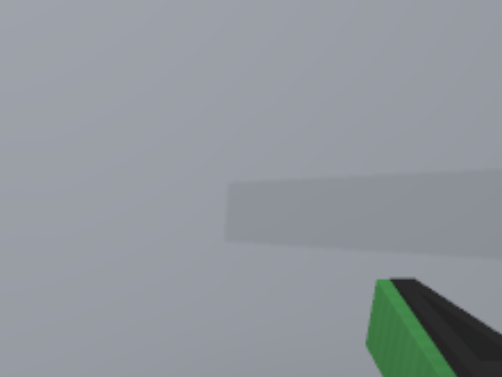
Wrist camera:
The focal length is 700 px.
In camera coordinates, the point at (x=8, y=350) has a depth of 5 inches.
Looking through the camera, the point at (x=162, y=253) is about 5 inches away.
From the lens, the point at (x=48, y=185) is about 5 inches away.
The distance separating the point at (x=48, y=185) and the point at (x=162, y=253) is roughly 1 inch.
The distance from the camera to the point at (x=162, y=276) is 5 inches.
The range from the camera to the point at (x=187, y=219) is 5 inches.
